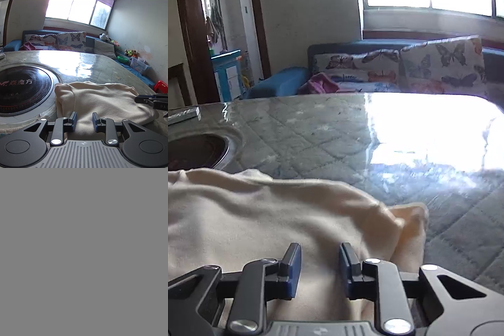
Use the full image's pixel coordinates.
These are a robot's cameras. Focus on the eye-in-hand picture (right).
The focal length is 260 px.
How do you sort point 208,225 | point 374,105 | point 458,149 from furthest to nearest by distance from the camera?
point 374,105, point 458,149, point 208,225

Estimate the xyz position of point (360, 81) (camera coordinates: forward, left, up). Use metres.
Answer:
(1.721, -0.169, 0.590)

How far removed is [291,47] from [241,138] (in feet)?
5.927

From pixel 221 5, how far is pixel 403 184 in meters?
4.461

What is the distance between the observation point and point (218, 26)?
10.683ft

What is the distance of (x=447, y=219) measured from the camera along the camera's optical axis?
220 mm

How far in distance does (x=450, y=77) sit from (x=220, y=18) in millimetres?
3524

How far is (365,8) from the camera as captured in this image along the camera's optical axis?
7.536ft

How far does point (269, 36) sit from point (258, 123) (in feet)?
5.945

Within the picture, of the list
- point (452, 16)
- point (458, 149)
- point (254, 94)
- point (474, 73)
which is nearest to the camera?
point (458, 149)

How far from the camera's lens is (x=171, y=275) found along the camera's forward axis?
153 millimetres

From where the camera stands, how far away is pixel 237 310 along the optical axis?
0.195 feet

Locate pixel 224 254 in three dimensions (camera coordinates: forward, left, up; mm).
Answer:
(172, 82, -62)

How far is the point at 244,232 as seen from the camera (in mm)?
193

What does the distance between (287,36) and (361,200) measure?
207.0cm

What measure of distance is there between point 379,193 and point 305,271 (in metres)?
0.133

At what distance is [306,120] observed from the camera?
467 millimetres

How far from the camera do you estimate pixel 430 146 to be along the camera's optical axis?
1.124 ft

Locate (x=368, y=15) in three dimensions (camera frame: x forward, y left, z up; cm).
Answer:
(228.0, -33.8, 151.6)

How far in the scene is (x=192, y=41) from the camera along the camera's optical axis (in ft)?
6.682

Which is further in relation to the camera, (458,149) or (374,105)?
(374,105)

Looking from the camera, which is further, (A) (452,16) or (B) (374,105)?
(A) (452,16)

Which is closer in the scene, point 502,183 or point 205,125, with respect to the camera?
point 502,183
